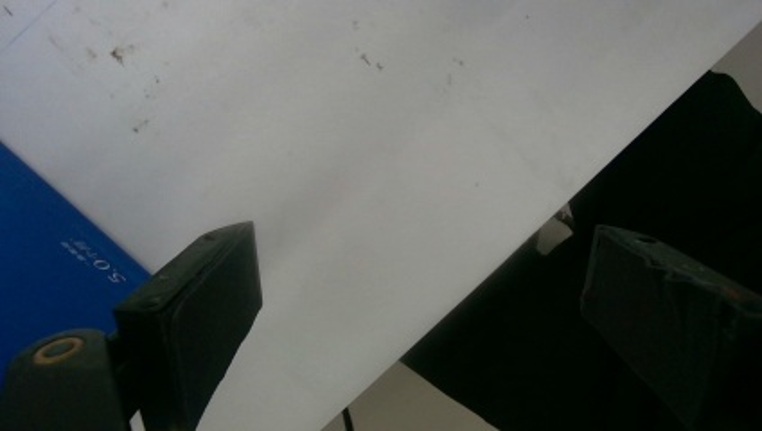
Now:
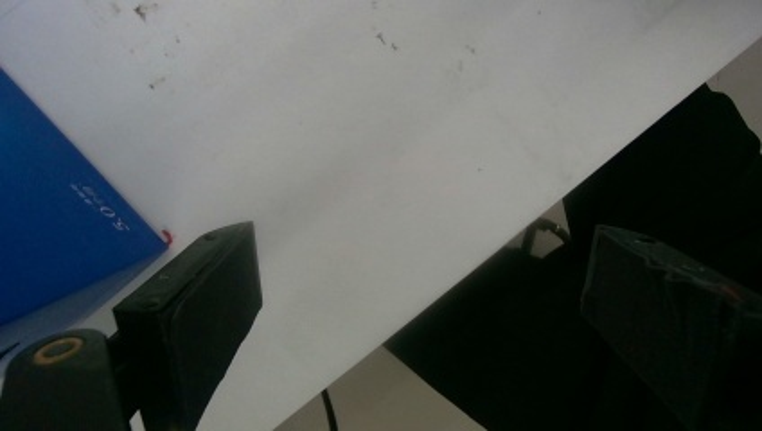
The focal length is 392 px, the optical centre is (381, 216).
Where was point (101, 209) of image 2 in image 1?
[95, 263]
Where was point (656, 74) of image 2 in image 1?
[654, 69]
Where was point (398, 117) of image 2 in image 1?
[389, 138]
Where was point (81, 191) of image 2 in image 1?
[73, 247]
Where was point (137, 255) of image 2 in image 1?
hidden
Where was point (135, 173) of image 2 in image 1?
[128, 218]
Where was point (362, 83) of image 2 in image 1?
[349, 107]
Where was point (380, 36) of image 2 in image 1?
[363, 57]
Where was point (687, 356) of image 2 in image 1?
on the gripper
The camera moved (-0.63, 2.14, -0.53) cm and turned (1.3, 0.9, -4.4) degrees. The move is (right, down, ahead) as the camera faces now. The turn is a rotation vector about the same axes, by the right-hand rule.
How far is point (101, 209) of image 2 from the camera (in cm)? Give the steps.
Match in image 1: (95, 263)
Lens distortion: small
With the camera's turn undone = (95, 263) rotated by (-1.3, -0.9, 4.4) degrees = (82, 250)
Disparity in y = 250 − 209 = 41 px
Pixels from centre = 250 − 216 = 34 px
Depth = (focal length × move down − pixels from centre × move ahead) ÷ disparity = (392 × 2.14 − 34 × (-0.53)) ÷ 41 = (838.88 − (-18.02)) ÷ 41 = 856.9 ÷ 41 = 20.9 cm
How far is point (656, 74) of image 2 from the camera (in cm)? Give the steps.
Match in image 1: (654, 69)
Lens distortion: small
With the camera's turn undone = (654, 69) rotated by (-1.3, -0.9, 4.4) degrees = (653, 101)
Disparity in y = 101 − 74 = 27 px
Pixels from centre = 101 − 216 = -115 px
Depth = (focal length × move down − pixels from centre × move ahead) ÷ disparity = (392 × 2.14 − (-115) × (-0.53)) ÷ 27 = (838.88 − 60.95) ÷ 27 = 777.93 ÷ 27 = 28.8 cm
